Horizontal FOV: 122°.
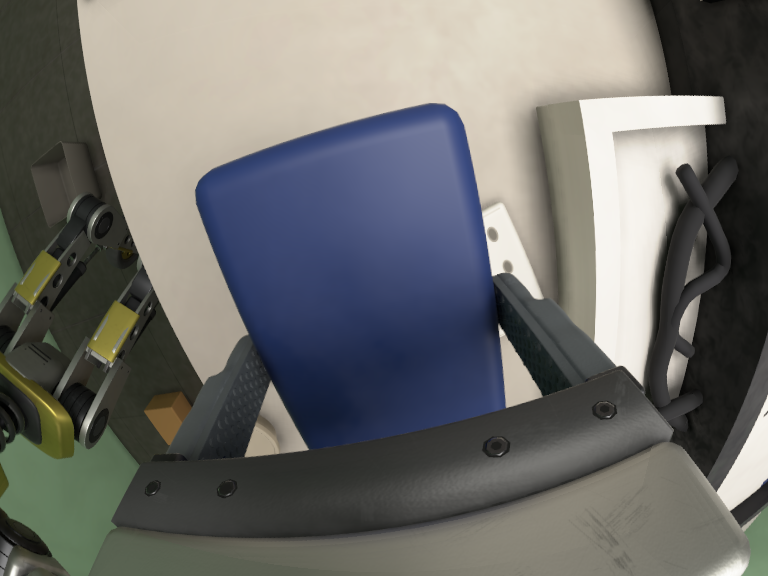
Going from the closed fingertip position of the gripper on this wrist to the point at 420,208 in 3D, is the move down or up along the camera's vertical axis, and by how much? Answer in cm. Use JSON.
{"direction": "up", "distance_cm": 4.2}

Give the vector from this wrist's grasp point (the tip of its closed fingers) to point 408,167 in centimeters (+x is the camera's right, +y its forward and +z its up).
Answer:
(1.1, -4.2, 5.4)

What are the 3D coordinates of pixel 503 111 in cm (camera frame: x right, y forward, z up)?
(12.2, 32.5, 18.0)

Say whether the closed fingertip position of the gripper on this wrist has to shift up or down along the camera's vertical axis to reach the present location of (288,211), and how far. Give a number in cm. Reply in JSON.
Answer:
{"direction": "up", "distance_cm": 4.1}

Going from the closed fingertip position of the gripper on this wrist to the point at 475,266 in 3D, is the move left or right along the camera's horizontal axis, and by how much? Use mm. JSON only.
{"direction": "right", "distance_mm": 36}

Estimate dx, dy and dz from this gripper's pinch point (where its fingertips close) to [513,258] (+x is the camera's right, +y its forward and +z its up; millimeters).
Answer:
(144, 223, 48)

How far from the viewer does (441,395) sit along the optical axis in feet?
0.478

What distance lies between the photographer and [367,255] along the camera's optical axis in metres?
0.121

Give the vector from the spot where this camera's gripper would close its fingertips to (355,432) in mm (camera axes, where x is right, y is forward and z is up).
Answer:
(-9, 1, -48)

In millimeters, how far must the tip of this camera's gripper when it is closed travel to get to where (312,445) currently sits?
65

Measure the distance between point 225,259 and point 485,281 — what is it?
0.094m

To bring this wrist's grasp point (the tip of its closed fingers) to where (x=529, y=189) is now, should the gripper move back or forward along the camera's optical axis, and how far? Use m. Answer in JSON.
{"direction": "forward", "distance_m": 0.205}

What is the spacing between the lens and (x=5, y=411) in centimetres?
34.3

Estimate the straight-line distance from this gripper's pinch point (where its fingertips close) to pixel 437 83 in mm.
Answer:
276

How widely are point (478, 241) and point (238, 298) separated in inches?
3.50

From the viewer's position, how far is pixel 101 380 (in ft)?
4.480

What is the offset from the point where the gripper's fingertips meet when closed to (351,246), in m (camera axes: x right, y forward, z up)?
(-0.007, -0.032, 0.030)

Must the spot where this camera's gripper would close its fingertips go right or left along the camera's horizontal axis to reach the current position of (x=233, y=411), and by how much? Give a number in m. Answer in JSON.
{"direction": "left", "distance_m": 0.048}

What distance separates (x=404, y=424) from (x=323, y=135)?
121 mm

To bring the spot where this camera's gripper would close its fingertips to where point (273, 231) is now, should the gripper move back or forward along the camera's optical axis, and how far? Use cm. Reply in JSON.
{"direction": "back", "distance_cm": 3.5}
